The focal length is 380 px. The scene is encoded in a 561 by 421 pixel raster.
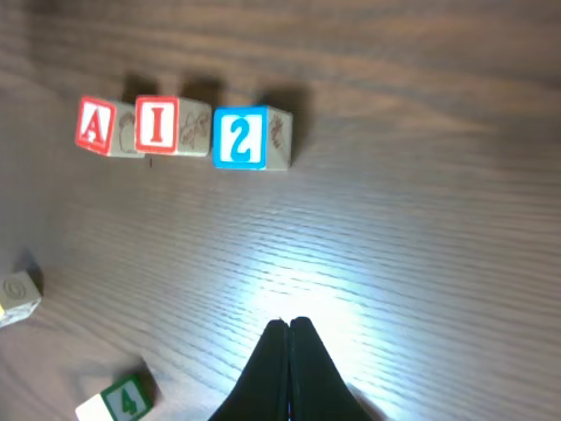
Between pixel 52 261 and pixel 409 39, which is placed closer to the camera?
pixel 409 39

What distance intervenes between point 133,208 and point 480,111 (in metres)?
0.214

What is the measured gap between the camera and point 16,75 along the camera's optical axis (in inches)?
11.62

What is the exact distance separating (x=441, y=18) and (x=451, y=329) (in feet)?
0.478

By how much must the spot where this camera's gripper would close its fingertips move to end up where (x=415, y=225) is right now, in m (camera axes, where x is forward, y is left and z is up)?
(0.089, -0.065, 0.027)

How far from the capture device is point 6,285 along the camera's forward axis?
0.295 metres

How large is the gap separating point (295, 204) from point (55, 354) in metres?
0.248

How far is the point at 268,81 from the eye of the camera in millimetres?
208

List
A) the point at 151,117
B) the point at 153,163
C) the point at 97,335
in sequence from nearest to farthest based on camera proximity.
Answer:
the point at 151,117 < the point at 153,163 < the point at 97,335

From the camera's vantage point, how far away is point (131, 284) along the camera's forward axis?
26.6cm

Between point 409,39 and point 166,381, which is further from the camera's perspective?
point 166,381

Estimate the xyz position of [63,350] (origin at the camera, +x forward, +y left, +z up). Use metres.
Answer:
(0.304, 0.174, -0.112)

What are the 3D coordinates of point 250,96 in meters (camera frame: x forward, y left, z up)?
(0.214, 0.017, 0.064)

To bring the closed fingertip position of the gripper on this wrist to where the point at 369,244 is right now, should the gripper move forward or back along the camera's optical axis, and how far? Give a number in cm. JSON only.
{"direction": "forward", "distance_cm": 9.9}

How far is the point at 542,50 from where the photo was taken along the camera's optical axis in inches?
6.14

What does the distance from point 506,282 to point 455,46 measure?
0.109m

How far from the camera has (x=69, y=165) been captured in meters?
0.280

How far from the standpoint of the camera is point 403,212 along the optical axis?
0.609ft

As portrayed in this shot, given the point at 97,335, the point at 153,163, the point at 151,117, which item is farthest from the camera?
the point at 97,335

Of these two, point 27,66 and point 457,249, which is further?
point 27,66

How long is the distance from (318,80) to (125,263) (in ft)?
0.591

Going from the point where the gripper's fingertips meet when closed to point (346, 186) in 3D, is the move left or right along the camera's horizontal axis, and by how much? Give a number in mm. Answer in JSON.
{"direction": "right", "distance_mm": 33}

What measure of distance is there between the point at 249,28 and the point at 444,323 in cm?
18.6

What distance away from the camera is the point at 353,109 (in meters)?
0.191

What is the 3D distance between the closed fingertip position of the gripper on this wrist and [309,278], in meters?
0.116

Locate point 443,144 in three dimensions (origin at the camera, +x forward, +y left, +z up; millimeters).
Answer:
(175, -76, 31)

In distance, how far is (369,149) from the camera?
189 millimetres
